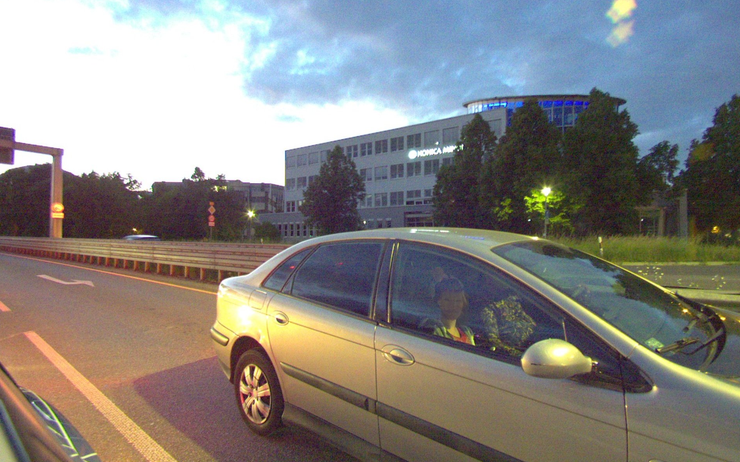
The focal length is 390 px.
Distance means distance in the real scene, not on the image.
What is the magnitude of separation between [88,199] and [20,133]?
30.1 metres

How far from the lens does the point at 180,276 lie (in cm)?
1323

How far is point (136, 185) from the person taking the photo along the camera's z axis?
69037mm

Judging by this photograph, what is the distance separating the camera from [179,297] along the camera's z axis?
8878mm

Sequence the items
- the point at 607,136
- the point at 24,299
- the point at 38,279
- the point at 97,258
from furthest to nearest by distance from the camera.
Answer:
the point at 607,136 > the point at 97,258 > the point at 38,279 > the point at 24,299

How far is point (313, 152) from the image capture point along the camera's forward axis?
61.9 meters

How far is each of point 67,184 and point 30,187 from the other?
14.0m

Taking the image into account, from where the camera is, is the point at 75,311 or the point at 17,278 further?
the point at 17,278

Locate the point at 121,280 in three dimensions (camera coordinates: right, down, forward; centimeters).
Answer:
(-790, 152, 1229)

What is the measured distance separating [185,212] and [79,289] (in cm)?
5549

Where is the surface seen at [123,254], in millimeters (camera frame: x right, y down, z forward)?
(-9578, 886, 15012)

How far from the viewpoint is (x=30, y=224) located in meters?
62.9

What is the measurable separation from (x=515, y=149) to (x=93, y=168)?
5670 cm

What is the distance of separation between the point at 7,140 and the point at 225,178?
2895cm

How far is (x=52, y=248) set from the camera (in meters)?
21.1

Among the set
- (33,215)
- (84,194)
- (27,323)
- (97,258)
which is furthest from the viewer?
(33,215)

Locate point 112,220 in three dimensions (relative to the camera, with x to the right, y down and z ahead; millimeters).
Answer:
(-33860, -1421, 50758)

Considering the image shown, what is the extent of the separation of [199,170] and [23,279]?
56.1 meters

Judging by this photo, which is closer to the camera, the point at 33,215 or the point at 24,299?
the point at 24,299

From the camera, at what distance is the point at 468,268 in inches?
113

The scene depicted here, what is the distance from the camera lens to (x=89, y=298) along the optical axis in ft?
28.8

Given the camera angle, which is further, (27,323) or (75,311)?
(75,311)

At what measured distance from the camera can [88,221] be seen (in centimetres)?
5029
